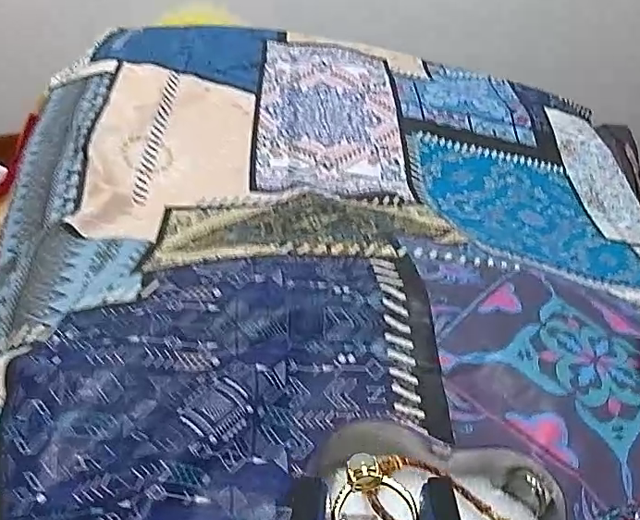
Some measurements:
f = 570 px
Tell me the distance from the viewpoint to the patchwork bedspread seen at (x=211, y=388). Measure in mm. A rough figure will do.
Answer:
247 millimeters
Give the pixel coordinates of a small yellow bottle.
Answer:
not visible
